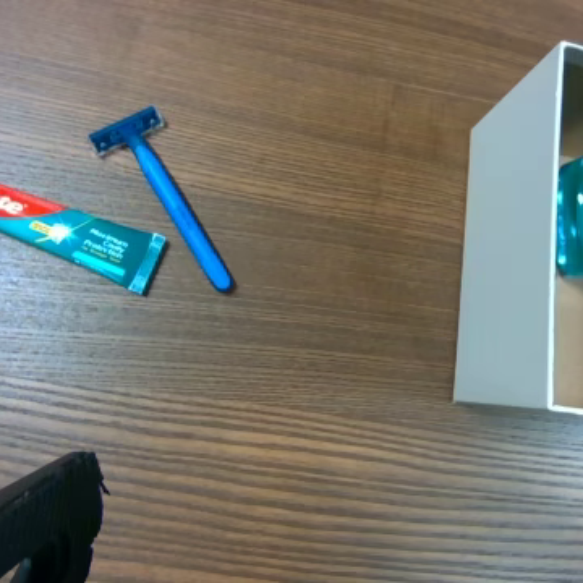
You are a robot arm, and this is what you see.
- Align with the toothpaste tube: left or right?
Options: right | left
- left
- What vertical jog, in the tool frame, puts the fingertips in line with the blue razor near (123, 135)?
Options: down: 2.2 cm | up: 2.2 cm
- up: 2.2 cm
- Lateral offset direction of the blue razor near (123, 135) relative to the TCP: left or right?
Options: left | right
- left
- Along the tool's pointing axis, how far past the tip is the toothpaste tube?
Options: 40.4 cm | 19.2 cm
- 19.2 cm
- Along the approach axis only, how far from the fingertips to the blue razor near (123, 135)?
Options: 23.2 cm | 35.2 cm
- 23.2 cm
